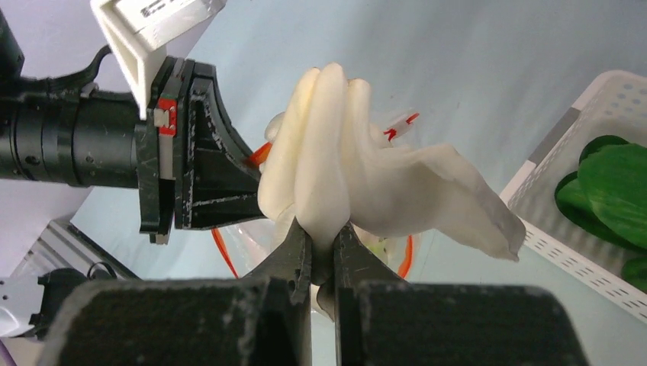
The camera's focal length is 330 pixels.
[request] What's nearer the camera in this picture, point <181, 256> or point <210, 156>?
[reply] point <210, 156>
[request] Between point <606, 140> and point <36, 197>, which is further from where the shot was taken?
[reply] point <36, 197>
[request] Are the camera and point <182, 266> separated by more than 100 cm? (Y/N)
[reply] N
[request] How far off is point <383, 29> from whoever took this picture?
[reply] 60.4 cm
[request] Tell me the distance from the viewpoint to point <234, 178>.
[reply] 21.9 cm
